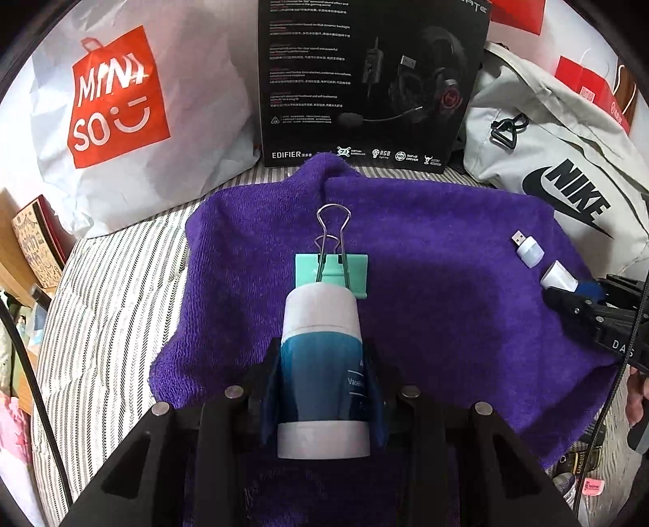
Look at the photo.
When you look at this photo, can you tell me which of the two, the spot at pixel [127, 341] or the spot at pixel [297, 96], is positioned farther away from the camera that took it?
=> That's the spot at pixel [297, 96].
what depth is the spot at pixel [259, 192] at
Use centimetres.
=> The camera is 15.2 centimetres from the spot at pixel [259, 192].
Is the spot at pixel [147, 341] nearer to the point the photo was taken from than the spot at pixel [422, 242]? (yes/no)
=> yes
Find the distance between the spot at pixel [274, 82] and the camera. Use centimetres.
=> The depth is 15.8 centimetres.
Along the viewing direction, how far away is the spot at pixel [273, 281] in centimetres?
=> Approximately 14.8 centimetres.
If you stretched a string from the spot at pixel [259, 192] straight to the spot at pixel [274, 82], how long would it be in centimetres?
=> Roughly 11.1 centimetres in a straight line.
Estimate the distance that separates the spot at pixel [273, 281] and the spot at pixel [422, 242]. Use centimetres.
=> That's roughly 11.3 centimetres.
